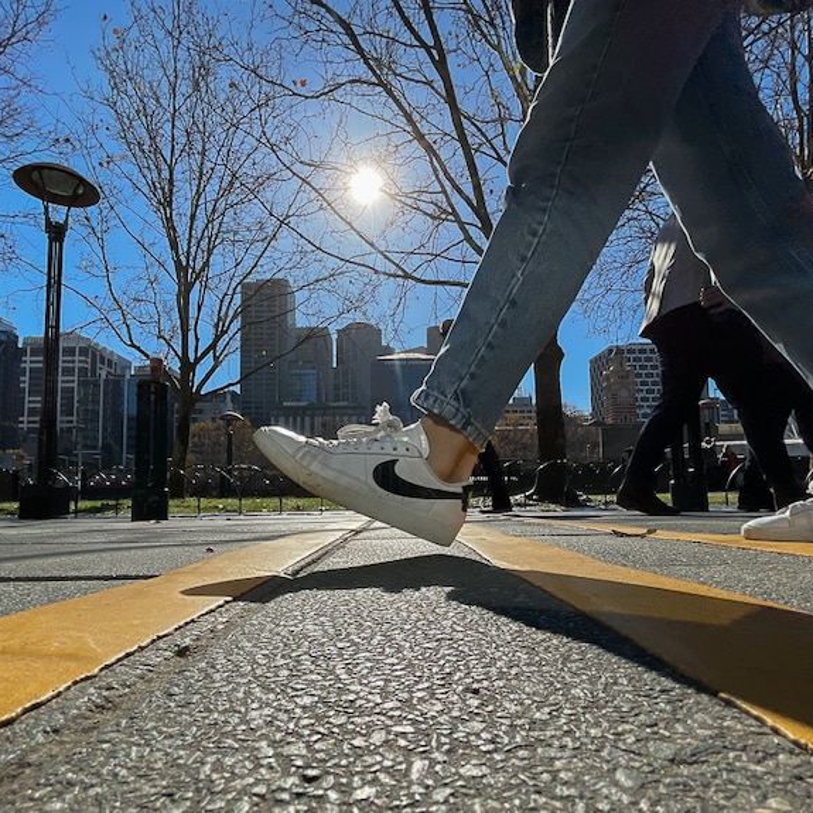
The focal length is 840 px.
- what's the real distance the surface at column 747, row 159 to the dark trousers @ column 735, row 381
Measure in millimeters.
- I'd say 2425 mm.
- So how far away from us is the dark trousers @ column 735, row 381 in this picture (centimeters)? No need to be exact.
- About 410 cm from the camera.
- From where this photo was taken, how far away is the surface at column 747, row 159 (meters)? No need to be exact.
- About 1.87 m.
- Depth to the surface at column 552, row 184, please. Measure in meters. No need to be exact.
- Estimated at 1.72 m.
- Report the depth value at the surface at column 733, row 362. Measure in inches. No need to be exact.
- Close to 161 in.
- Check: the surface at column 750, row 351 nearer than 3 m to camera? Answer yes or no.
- no
